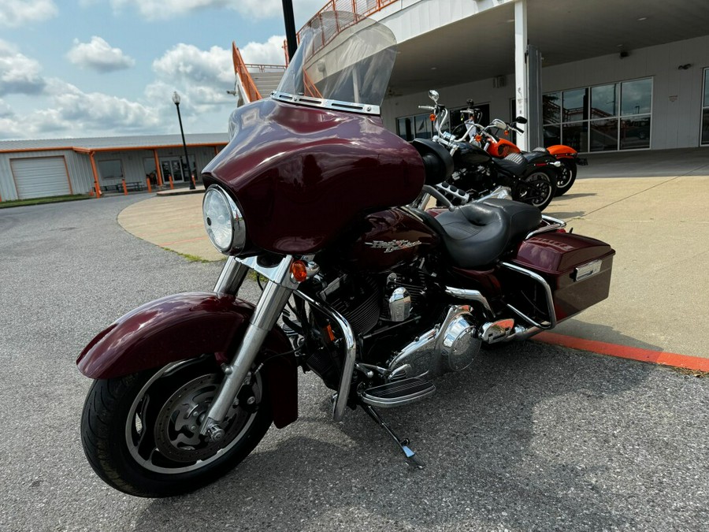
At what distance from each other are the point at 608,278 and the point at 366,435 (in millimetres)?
2009

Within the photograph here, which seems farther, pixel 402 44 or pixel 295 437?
pixel 402 44

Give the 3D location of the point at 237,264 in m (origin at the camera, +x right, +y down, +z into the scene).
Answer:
(-0.55, -0.01, 2.29)

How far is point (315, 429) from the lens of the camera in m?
2.64

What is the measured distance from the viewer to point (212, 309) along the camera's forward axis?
6.83ft

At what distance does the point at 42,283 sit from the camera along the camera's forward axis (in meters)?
6.56

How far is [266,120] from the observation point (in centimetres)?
201

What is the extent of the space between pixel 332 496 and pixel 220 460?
1.82 ft

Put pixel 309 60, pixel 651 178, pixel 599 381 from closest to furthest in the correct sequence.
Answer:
1. pixel 309 60
2. pixel 599 381
3. pixel 651 178

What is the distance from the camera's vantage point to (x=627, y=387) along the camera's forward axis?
2.80m

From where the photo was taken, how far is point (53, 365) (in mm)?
3787

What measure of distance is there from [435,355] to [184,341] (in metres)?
1.21

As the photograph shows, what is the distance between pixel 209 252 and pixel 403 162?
241 inches

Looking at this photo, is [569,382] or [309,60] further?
[569,382]

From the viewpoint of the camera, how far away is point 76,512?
2.13 meters

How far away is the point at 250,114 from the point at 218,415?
51.0 inches

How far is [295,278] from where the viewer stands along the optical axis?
6.44 ft

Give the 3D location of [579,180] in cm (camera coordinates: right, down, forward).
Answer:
(541, -205, 1162)

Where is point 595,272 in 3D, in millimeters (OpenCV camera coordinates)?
(1579, 41, 3166)

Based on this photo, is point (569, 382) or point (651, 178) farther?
point (651, 178)

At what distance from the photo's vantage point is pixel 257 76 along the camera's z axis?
70.6 ft

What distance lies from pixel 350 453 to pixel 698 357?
7.51 feet

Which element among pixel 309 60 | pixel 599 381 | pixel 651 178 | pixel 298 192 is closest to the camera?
pixel 298 192
